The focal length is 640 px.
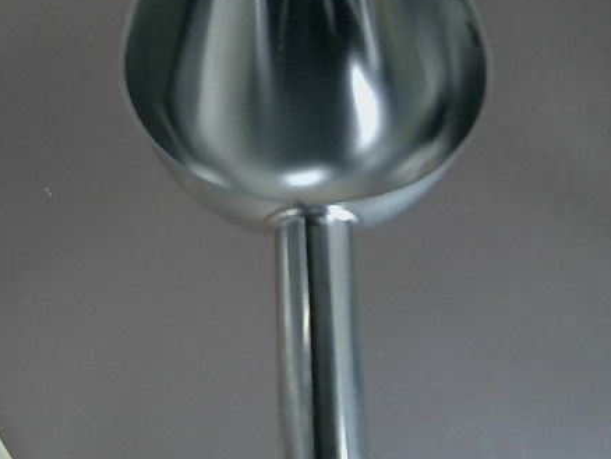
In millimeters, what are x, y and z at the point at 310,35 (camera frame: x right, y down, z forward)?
(1, -38, 124)

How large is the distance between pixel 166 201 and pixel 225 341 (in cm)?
8.8

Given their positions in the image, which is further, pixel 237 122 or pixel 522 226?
pixel 522 226

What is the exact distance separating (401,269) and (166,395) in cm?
15.6

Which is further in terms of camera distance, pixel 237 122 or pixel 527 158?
pixel 527 158

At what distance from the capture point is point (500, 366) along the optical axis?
1.333 ft

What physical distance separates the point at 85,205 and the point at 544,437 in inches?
12.18

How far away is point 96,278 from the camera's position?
364mm

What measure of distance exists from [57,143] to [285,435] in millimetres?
298

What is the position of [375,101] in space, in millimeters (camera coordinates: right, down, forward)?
(14, -25, 126)

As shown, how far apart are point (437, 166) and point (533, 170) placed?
0.30 m

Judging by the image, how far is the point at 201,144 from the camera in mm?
124

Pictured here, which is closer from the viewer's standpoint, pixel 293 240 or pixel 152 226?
pixel 293 240

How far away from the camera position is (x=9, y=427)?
35.9cm

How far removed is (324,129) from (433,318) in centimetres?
29.4

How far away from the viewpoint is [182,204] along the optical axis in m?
0.37

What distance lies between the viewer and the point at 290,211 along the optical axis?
0.12m

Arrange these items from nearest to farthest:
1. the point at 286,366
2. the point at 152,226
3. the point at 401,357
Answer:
1. the point at 286,366
2. the point at 152,226
3. the point at 401,357

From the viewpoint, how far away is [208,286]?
37.5 cm

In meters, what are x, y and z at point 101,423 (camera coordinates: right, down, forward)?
(-0.116, 0.110, 0.367)

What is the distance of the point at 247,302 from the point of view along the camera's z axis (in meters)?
0.38

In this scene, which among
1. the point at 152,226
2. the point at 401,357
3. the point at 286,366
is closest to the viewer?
the point at 286,366

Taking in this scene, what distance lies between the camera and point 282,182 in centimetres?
12.0
